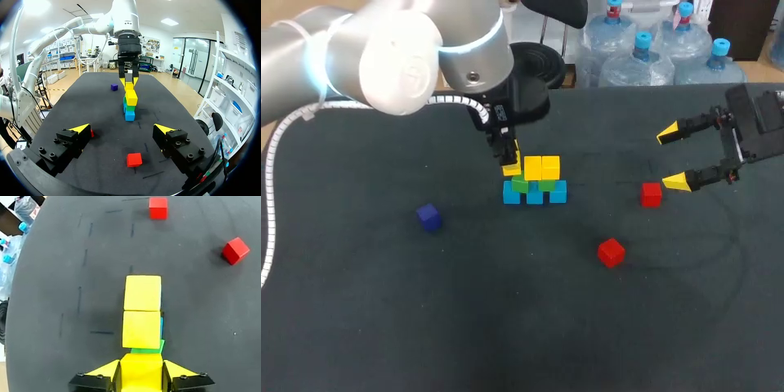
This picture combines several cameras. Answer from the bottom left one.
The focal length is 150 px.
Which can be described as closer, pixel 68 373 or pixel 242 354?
pixel 242 354

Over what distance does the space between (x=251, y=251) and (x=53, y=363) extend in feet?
1.339

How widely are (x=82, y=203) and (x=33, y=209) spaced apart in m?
1.723

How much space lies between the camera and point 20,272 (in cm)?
28.8

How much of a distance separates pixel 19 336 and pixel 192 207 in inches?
17.44

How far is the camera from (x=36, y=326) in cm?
24.0

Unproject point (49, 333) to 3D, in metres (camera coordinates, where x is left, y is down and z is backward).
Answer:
(0.144, 0.067, -0.231)

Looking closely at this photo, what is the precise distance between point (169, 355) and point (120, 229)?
0.739ft

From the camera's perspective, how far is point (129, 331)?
0.392 ft

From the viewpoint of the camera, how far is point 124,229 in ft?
0.841

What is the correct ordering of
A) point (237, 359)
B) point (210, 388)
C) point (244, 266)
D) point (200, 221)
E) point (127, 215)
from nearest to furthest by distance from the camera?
point (210, 388)
point (237, 359)
point (244, 266)
point (200, 221)
point (127, 215)

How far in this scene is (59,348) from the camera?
221 mm

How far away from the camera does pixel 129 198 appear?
280 mm

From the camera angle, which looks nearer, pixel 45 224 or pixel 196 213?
pixel 196 213

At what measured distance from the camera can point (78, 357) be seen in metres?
0.211

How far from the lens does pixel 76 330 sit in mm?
223

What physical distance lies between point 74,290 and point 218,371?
26.0cm

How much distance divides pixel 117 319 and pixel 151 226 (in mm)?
170

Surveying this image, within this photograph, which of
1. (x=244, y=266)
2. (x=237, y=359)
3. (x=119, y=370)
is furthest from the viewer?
(x=244, y=266)

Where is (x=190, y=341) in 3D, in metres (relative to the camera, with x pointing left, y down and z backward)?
(-0.083, 0.065, -0.188)

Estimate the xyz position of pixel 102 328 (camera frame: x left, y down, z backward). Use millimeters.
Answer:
(41, 50, -216)

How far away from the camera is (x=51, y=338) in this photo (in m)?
0.228
